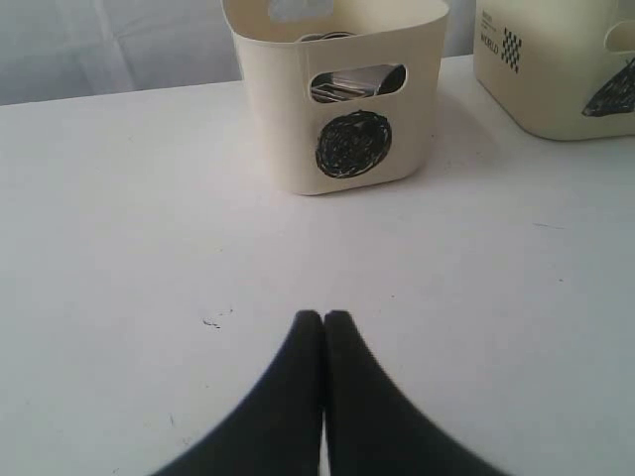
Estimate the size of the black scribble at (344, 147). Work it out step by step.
Physical size ~ 6.6 cm
Edge pixels: (315, 156), (391, 133)
Size in pixels = sqrt((391 - 315)**2 + (156 - 133)**2) = 79 px
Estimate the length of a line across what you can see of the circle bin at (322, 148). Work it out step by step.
Physical size ~ 15.5 cm
Edge pixels: (249, 97), (435, 97)
Size in pixels = 435 - 249 = 186 px
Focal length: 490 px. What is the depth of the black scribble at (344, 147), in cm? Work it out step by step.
Depth = focal length * physical size / size in pixels = 490 * 6.6 / 79 = 40.9 cm
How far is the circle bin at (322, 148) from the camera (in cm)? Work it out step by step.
Depth = focal length * physical size / size in pixels = 490 * 15.5 / 186 = 40.8 cm
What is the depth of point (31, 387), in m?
0.296
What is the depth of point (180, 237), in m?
0.407
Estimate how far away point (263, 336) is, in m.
0.315
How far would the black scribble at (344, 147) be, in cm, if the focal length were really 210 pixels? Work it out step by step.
Depth = focal length * physical size / size in pixels = 210 * 6.6 / 79 = 17.5 cm
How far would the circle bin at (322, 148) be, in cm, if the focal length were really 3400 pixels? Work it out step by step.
Depth = focal length * physical size / size in pixels = 3400 * 15.5 / 186 = 283.3 cm
